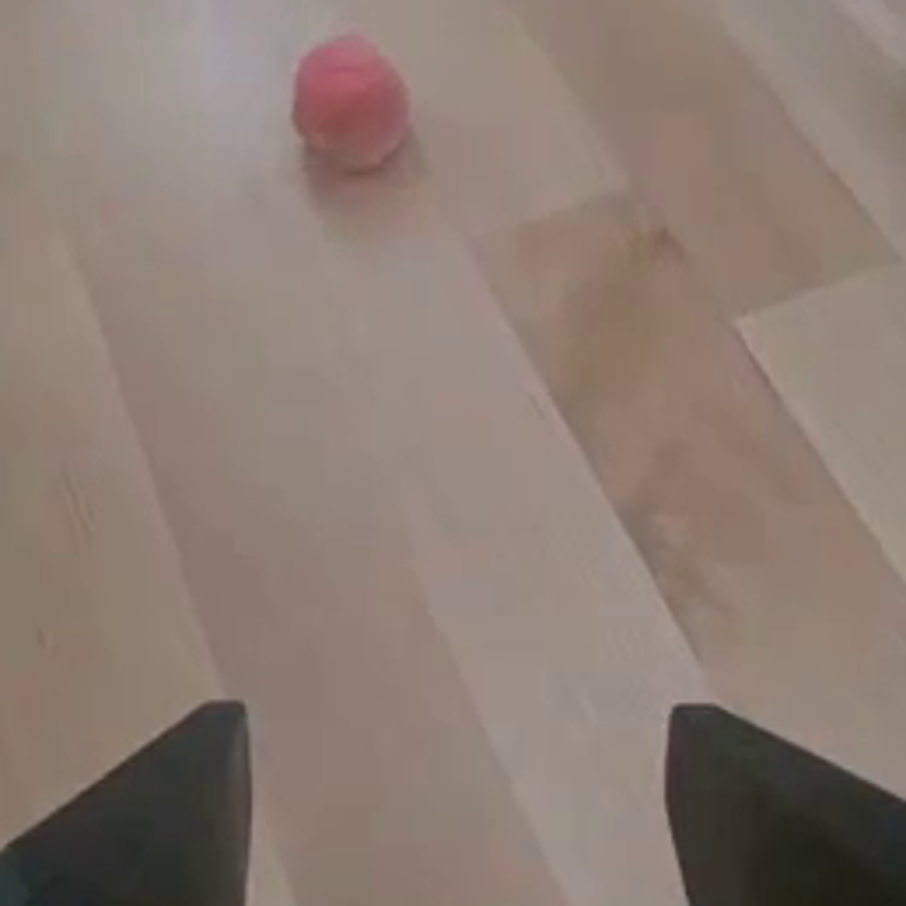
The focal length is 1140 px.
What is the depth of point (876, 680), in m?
0.227
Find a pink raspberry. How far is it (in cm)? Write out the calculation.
Position in the image: (355, 103)
Edges: (349, 36), (349, 173)
Apparent size = 173 - 36 = 137 px
Physical size ~ 3.3 cm
Distance from the camera = focal length * physical size / apparent size = 1140 * 3.3 / 137 = 27.5 cm
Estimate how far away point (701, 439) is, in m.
0.256
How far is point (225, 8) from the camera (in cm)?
33.6
